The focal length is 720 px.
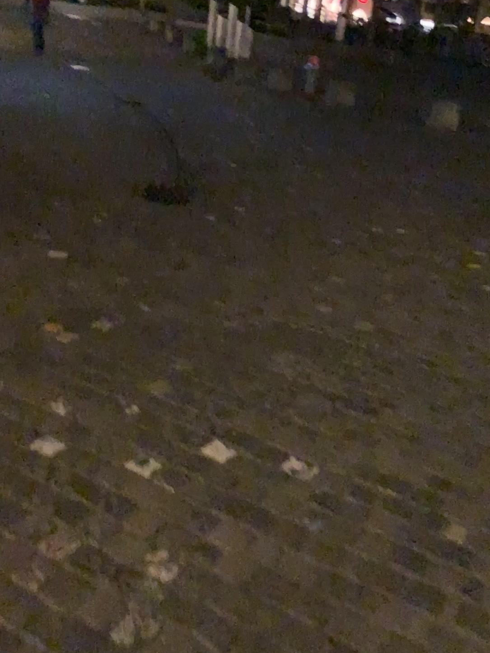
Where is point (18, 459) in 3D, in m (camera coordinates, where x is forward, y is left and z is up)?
(2.12, 0.68, -0.40)

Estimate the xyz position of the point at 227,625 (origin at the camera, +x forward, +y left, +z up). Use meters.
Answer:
(1.62, 0.04, -0.68)

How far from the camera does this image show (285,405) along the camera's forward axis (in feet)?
8.80

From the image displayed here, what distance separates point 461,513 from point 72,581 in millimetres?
1170

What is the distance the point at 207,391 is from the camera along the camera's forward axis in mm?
2701

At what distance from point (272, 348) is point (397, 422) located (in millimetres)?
727

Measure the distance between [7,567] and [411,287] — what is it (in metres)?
3.10

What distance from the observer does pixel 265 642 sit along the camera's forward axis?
5.22ft

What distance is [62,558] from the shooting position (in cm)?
176

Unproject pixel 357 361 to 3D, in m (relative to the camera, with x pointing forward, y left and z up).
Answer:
(3.15, -0.49, -0.15)

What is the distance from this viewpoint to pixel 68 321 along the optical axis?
322 cm

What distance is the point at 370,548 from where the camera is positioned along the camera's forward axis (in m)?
1.96

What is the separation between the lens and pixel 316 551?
1.92m

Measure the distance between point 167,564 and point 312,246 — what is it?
11.0 ft

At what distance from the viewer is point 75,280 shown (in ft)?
12.3

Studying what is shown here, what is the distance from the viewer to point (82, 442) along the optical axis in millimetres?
2256
